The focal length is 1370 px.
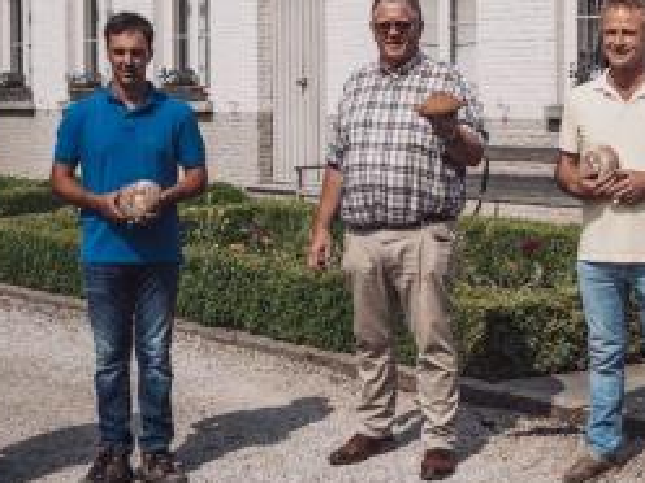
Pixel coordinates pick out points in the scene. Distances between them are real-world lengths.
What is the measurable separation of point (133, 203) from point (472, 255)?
5065 millimetres

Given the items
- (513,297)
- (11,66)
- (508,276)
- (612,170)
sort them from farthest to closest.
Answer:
(11,66) → (508,276) → (513,297) → (612,170)

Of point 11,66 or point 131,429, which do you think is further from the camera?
point 11,66

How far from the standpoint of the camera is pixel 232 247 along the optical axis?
10927 millimetres

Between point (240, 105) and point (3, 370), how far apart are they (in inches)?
301

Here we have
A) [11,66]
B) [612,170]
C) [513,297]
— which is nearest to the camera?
[612,170]

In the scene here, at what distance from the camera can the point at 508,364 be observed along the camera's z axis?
7644mm

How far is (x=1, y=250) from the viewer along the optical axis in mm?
11982

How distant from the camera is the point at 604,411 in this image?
19.5 feet

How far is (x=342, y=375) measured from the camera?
818 cm

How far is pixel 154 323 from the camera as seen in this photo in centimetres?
617

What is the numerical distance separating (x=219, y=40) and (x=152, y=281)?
33.9ft

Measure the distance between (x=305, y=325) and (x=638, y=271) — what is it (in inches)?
129

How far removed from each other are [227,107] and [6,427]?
360 inches

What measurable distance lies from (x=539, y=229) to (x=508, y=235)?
0.27 m

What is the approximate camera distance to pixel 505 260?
396 inches

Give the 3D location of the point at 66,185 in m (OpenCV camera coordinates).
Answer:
(-1.08, -0.25, 6.08)

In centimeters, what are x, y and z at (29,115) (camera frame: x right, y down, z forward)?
(-403, -178, 1978)

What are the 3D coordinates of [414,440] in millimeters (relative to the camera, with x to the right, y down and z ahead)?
(450, 950, 6695)

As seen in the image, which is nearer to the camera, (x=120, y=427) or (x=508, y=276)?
(x=120, y=427)

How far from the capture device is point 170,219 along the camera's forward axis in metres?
6.14

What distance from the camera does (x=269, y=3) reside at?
15.6m

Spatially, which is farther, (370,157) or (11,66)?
(11,66)
